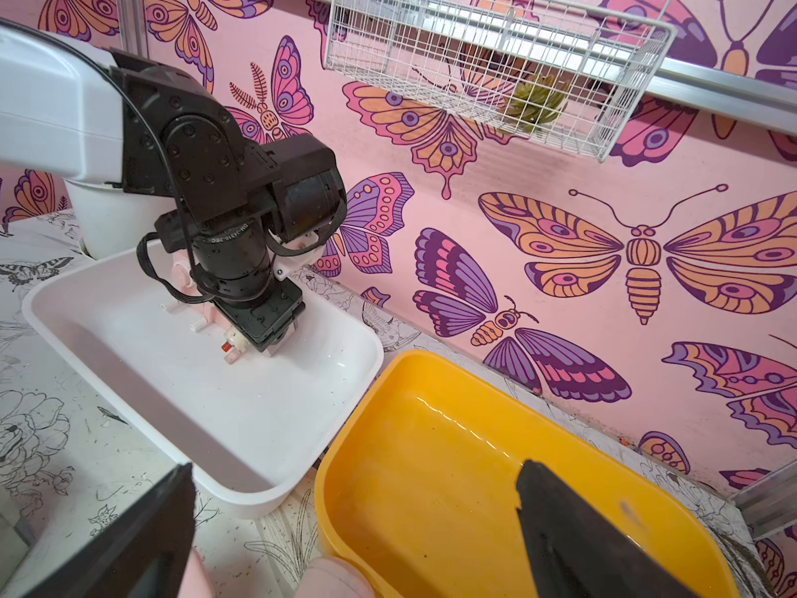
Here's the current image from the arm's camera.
For alignment with the yellow tray at <431, 467>, the direction of travel is right.
The side of the gripper that the white tray at <219, 414> is on is the left.
The estimated depth of the yellow tray at <431, 467> from the camera is 0.39 m.
The approach depth from the fingertips to the white tray at <219, 414> is about 0.22 m.
